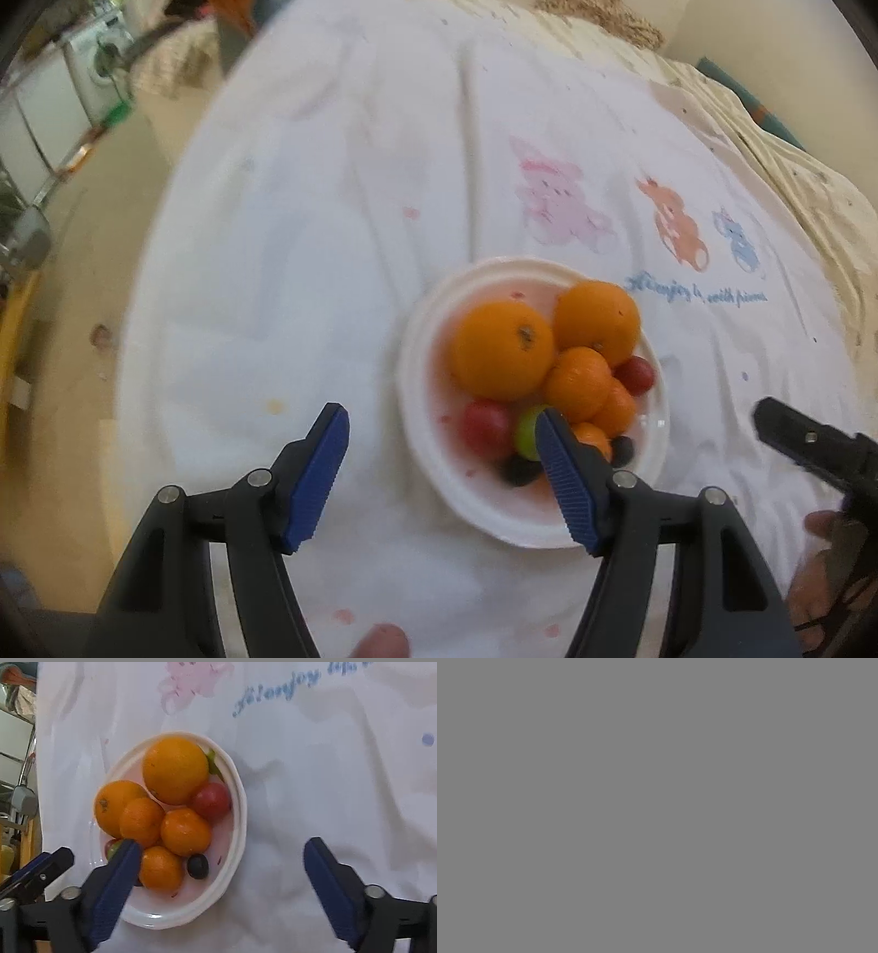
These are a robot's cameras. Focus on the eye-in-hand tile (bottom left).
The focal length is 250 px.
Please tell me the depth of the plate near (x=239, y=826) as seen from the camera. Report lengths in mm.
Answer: 191 millimeters.
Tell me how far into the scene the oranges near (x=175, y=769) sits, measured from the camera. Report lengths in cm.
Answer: 20.3 centimeters.
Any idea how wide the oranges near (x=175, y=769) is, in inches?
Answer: 2.3 inches.
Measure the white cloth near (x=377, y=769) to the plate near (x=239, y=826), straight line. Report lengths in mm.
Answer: 113 millimeters.
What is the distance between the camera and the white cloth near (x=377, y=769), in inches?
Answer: 6.3 inches.
